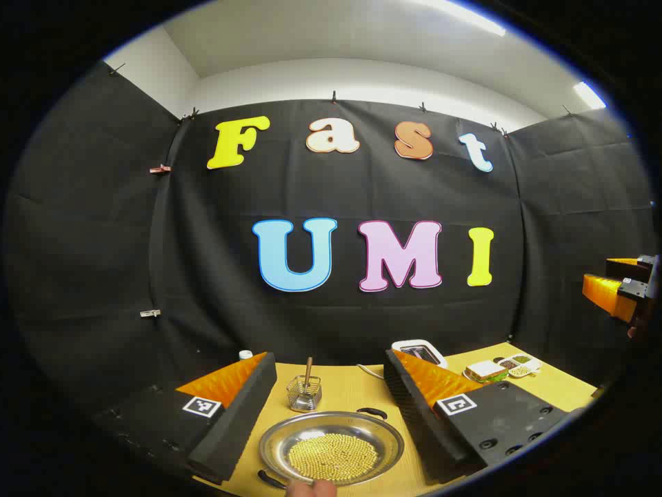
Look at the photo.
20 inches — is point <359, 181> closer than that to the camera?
Nope
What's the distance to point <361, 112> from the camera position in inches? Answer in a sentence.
The camera is separated from point <361, 112> by 35.1 inches.
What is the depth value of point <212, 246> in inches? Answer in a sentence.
The camera depth at point <212, 246> is 32.9 inches.
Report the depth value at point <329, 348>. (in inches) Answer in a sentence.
The depth of point <329, 348> is 33.8 inches.
